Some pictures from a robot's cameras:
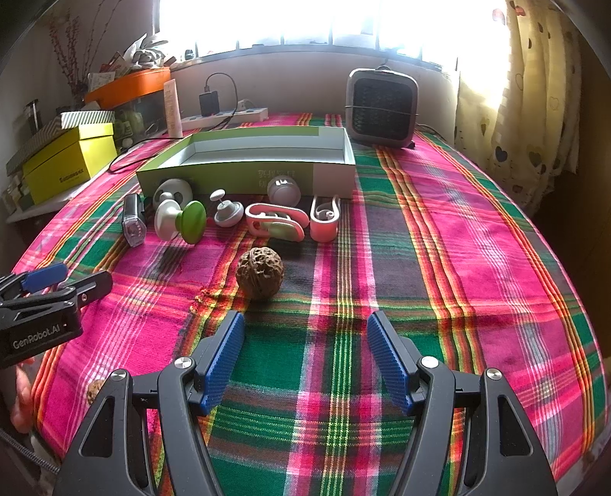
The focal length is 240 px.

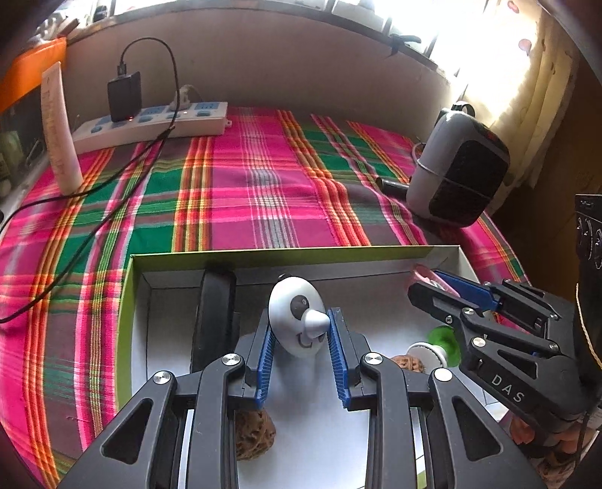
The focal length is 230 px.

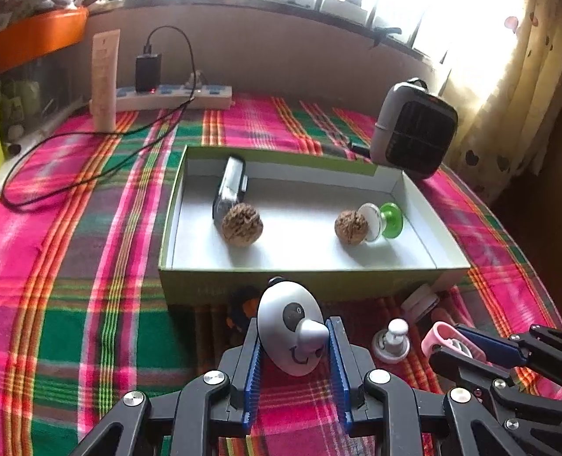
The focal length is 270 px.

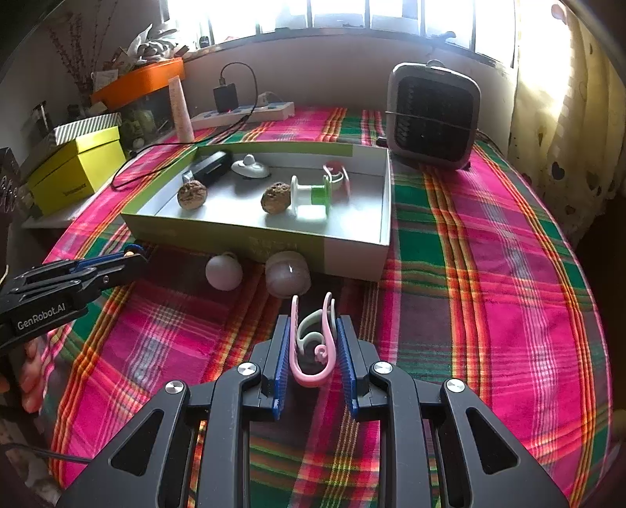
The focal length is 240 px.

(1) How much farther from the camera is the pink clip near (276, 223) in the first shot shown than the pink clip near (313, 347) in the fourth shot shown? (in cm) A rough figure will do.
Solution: 5
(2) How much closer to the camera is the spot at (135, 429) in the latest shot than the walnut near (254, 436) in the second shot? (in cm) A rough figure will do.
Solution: 3
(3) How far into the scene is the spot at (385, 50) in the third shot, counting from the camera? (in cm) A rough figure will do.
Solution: 54
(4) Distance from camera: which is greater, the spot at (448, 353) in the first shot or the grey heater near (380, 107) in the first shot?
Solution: grey heater near (380, 107) in the first shot
